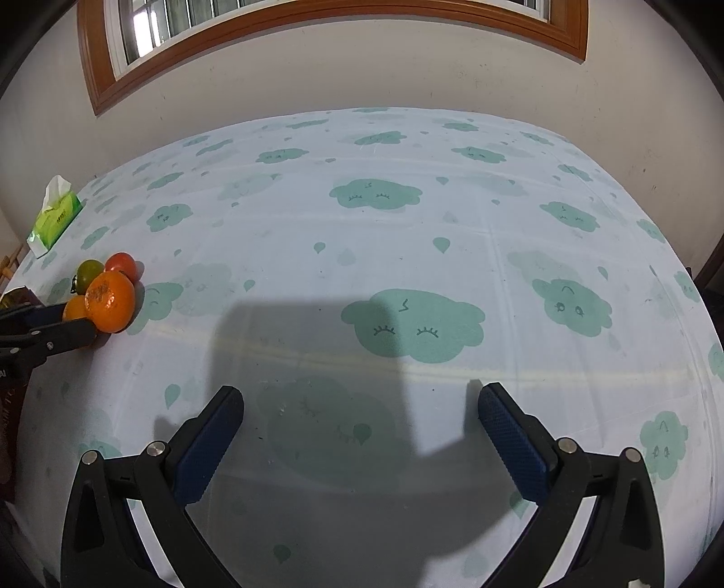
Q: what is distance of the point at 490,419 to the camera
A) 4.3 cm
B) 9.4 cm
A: B) 9.4 cm
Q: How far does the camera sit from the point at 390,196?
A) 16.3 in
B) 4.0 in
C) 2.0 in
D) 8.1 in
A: D) 8.1 in
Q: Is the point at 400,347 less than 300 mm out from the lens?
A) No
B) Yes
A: B) Yes
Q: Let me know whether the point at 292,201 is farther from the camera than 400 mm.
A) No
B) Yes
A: A) No
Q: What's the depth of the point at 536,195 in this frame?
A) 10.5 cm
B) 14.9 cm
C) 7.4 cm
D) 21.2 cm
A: D) 21.2 cm
